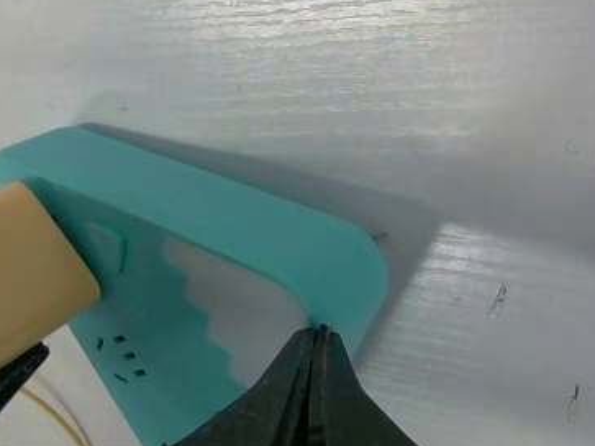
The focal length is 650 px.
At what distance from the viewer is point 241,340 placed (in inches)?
6.56

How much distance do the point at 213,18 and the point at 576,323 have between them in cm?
13.1

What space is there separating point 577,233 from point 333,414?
0.097 meters

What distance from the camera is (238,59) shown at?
18.9cm

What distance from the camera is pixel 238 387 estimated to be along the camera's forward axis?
0.176 meters

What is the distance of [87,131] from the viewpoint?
0.711ft

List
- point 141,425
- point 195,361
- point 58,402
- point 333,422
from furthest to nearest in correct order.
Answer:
point 58,402 → point 141,425 → point 195,361 → point 333,422

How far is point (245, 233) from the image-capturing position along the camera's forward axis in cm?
16.4

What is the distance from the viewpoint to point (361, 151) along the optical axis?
18.0 centimetres

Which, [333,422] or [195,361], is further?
[195,361]

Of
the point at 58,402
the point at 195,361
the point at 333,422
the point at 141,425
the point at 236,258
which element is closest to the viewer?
the point at 333,422

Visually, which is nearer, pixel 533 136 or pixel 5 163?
pixel 533 136

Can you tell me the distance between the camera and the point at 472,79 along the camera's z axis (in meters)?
0.159

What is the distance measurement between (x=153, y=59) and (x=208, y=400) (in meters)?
0.105

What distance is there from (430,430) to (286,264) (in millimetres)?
87

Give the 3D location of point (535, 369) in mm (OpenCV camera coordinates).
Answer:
(67, 42, 176)

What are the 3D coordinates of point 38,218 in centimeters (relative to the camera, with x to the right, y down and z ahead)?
(-7.2, -0.1, 18.6)

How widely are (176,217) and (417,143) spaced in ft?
0.217

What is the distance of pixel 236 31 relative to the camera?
186 mm

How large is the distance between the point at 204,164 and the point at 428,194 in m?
0.074

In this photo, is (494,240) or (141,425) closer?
(494,240)

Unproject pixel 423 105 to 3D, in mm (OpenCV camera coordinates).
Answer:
(33, -30, 167)

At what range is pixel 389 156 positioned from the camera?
17.6cm
